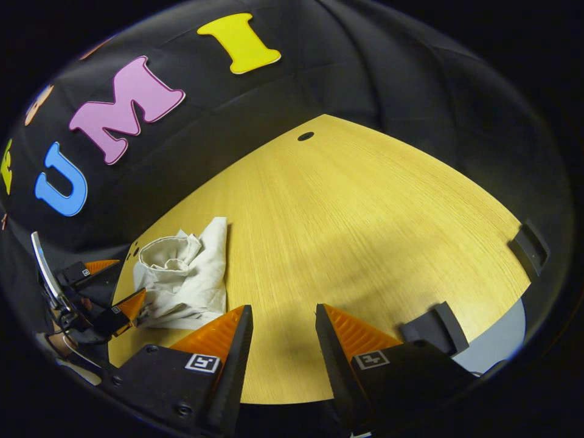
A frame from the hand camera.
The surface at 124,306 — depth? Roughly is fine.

207 mm

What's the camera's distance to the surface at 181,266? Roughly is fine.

305 mm

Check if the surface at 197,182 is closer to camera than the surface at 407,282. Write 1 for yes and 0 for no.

0

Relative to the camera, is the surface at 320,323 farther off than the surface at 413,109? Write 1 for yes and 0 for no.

0

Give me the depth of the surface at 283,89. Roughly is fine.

537 mm

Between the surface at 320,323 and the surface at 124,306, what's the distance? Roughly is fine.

332 mm

